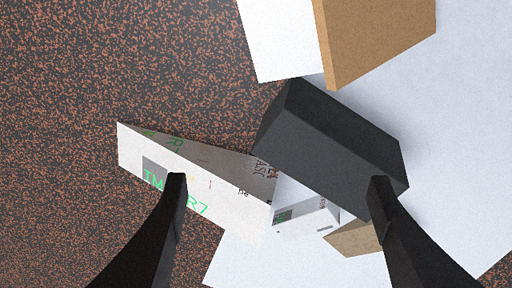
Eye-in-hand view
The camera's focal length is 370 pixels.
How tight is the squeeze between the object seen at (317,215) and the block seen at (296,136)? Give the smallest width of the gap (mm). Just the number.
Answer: 38
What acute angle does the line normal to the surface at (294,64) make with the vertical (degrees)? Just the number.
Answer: 0
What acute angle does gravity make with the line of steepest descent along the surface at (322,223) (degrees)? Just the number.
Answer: 90
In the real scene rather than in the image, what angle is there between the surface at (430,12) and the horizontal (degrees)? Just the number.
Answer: 47
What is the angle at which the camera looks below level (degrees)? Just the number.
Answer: 55
